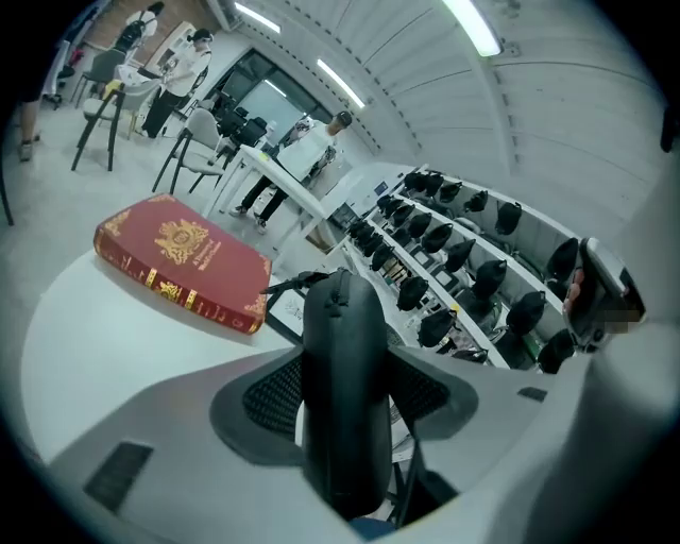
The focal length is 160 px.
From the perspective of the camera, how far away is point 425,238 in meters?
1.082

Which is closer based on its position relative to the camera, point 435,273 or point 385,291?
point 435,273

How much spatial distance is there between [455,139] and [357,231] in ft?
7.015

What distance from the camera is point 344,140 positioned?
3664 mm

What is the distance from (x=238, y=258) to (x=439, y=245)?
45.82 inches

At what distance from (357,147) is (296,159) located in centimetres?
343.4

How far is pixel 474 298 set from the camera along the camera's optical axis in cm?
86.3

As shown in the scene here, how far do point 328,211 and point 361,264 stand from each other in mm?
3330

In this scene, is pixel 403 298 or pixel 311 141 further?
pixel 311 141

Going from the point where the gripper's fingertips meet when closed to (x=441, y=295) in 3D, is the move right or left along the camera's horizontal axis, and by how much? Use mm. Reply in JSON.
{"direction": "right", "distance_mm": 591}

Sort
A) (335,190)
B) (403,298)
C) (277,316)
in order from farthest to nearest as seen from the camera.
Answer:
1. (335,190)
2. (403,298)
3. (277,316)

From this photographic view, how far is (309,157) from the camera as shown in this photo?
57.06 inches

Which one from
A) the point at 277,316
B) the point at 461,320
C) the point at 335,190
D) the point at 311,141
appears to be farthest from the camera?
the point at 335,190

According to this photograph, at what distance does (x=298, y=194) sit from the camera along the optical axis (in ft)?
3.609

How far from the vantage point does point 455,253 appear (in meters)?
0.864

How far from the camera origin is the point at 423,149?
8.358 ft

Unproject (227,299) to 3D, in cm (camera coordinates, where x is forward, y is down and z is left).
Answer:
(19.7, 4.2, 16.4)

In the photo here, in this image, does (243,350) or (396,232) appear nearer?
(243,350)

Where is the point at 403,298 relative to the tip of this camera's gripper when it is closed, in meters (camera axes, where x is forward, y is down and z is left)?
(0.881, 0.130, -0.377)

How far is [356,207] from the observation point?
489.8cm

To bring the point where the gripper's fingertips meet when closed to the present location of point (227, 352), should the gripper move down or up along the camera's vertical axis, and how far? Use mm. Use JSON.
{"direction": "down", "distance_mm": 63}

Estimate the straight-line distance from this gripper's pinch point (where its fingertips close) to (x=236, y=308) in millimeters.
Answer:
181

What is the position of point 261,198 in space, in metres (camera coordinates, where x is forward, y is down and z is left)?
(2.483, -1.250, 1.420)

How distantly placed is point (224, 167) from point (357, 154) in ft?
12.957

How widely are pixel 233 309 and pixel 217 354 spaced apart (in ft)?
0.216

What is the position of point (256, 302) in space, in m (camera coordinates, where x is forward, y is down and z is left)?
(0.234, 0.052, 0.138)

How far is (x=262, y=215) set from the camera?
5.978ft
